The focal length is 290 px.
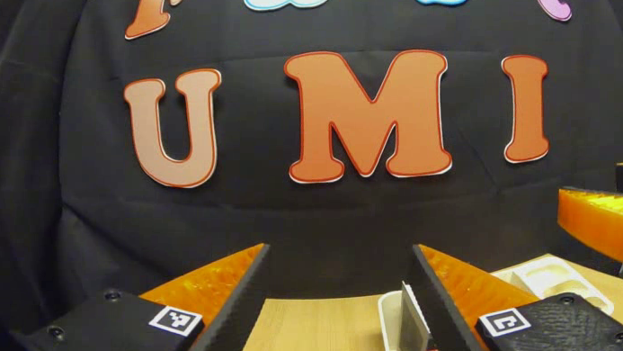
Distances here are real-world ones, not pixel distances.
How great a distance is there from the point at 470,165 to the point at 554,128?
1.034 feet

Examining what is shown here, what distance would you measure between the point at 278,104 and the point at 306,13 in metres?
0.26

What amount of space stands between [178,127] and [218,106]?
130 millimetres

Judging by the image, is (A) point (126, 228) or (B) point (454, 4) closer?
(B) point (454, 4)

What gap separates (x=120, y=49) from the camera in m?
0.64

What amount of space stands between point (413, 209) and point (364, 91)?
34.4cm

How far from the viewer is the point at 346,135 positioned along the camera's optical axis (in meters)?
0.62

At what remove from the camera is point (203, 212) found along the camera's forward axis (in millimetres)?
715

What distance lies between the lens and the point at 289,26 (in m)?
0.59

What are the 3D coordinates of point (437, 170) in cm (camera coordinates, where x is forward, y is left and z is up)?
(63.2, -29.5, 0.6)

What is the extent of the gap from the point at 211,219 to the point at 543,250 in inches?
39.39

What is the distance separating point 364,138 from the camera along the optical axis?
0.62 m

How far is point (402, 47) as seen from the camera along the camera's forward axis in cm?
58.2

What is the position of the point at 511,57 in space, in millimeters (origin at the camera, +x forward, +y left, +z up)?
(562, -530, 337)

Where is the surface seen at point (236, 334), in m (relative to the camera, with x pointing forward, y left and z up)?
(0.087, 0.028, -0.066)

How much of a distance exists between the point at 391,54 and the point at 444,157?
305mm

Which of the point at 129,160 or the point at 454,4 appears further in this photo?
the point at 129,160

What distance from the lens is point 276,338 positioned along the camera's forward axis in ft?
1.95

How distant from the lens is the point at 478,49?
1.866 ft

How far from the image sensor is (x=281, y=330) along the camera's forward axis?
2.067 feet

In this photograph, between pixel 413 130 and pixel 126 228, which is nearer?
pixel 413 130
